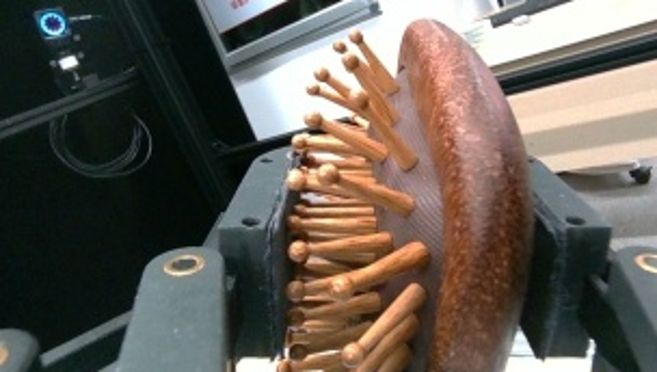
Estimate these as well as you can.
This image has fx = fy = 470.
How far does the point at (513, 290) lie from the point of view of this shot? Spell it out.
seven centimetres

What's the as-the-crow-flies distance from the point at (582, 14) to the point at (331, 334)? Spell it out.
one hundred twenty-six centimetres

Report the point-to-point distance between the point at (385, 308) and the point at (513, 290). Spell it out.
three centimetres

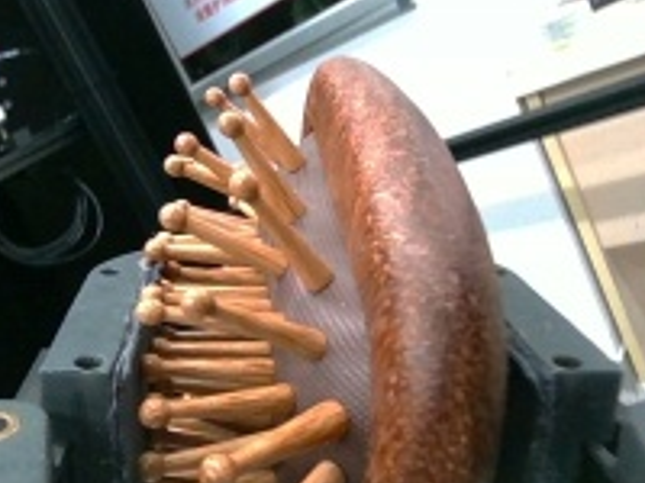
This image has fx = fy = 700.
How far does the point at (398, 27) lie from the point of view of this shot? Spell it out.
one hundred forty-one centimetres

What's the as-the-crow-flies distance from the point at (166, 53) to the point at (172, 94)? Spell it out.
nine centimetres

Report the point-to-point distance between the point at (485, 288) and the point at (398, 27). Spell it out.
one hundred forty centimetres

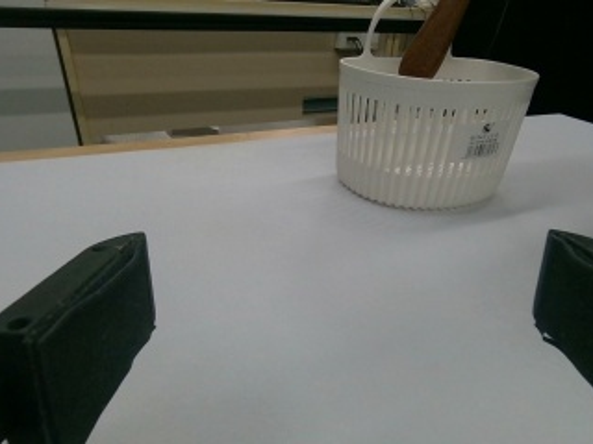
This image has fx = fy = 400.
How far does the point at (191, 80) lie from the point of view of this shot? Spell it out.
one hundred thirty-seven centimetres

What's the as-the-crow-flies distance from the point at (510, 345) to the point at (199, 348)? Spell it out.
fifteen centimetres

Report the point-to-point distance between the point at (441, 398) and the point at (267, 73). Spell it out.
one hundred forty-four centimetres

